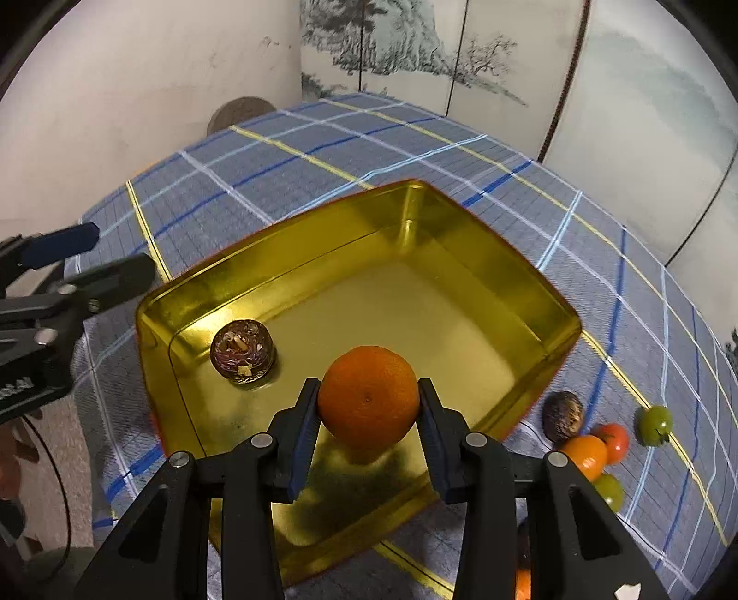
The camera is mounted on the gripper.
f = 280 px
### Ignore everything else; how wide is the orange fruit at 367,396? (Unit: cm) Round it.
The real width of the orange fruit at 367,396 is roughly 4 centimetres.

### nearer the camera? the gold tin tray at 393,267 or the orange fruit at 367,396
Comparing how far the gold tin tray at 393,267 and the orange fruit at 367,396 are from the camera, the nearer is the orange fruit.

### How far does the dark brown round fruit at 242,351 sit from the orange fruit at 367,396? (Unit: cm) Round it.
The distance from the orange fruit at 367,396 to the dark brown round fruit at 242,351 is 9 centimetres.

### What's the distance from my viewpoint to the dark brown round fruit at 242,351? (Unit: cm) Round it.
The dark brown round fruit at 242,351 appears at a camera distance of 15 centimetres.

